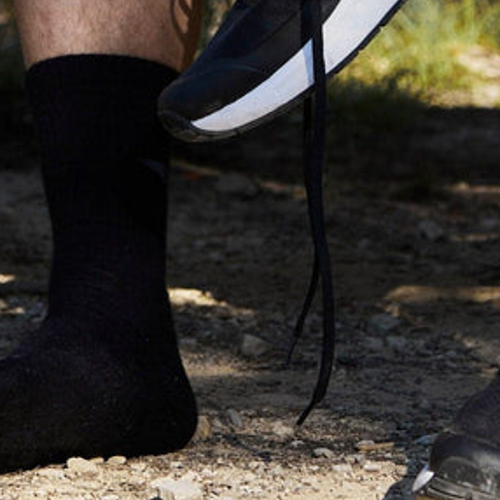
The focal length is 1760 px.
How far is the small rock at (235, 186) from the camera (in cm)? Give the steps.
Endpoints: (217, 181), (259, 190)
Physical size ≈ 8.0 cm
Size in the image = √((259 − 217)² + (190 − 181)²) = 43 px
Depth = focal length × physical size / size in the image = 1760 × 8.0 / 43 = 327.4 cm
